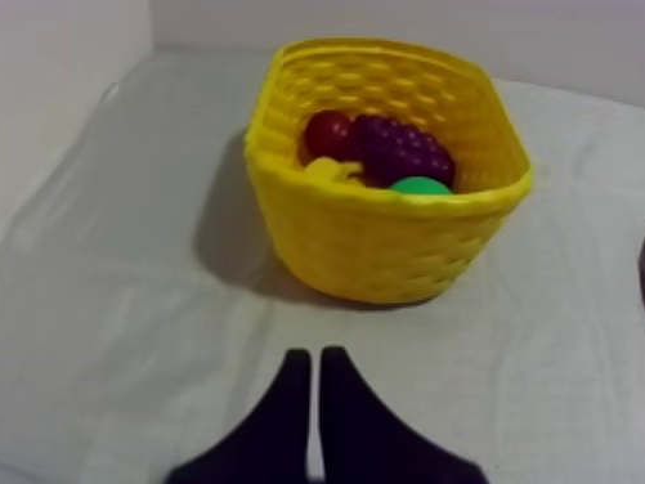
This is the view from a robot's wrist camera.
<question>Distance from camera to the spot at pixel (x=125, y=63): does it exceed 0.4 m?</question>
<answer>yes</answer>
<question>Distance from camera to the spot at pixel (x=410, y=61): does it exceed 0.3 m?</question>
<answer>yes</answer>
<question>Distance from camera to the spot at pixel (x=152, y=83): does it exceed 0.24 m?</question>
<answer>yes</answer>
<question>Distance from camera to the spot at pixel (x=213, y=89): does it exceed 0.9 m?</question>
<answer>no</answer>
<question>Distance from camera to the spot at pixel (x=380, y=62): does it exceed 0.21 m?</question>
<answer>yes</answer>
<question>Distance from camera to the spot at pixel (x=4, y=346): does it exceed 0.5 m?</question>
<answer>no</answer>
